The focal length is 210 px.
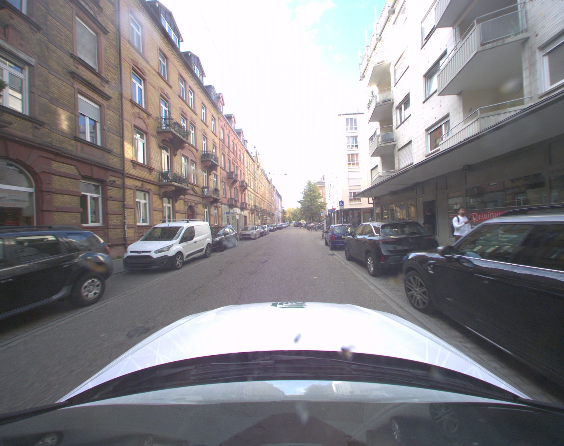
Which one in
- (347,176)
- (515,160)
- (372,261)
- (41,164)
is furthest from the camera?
(347,176)

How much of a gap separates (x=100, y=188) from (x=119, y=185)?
824mm

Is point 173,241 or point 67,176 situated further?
point 67,176

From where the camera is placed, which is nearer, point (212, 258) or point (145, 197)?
point (212, 258)

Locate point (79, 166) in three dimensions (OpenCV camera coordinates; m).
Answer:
(-8.76, -2.31, 8.96)

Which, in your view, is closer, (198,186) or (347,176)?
(198,186)

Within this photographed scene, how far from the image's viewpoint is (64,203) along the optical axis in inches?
330

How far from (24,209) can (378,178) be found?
17706 mm

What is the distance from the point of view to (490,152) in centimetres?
719

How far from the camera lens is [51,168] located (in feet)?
25.7

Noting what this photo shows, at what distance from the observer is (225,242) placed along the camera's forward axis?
1313 cm

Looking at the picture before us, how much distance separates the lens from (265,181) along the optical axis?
63.5m

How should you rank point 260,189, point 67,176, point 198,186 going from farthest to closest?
point 260,189, point 198,186, point 67,176

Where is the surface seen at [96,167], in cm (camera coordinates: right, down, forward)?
(-880, -250, 980)

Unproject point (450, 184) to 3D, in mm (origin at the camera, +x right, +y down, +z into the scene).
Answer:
(7698, -1698, 9904)

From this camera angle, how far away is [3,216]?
25.0 feet

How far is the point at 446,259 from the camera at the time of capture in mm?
2816

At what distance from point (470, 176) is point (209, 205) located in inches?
821

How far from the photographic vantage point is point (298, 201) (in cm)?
5706

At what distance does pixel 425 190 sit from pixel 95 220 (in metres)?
17.2

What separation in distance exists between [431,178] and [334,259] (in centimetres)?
721

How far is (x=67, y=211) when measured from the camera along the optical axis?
27.8 feet

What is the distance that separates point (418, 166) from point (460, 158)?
1431mm
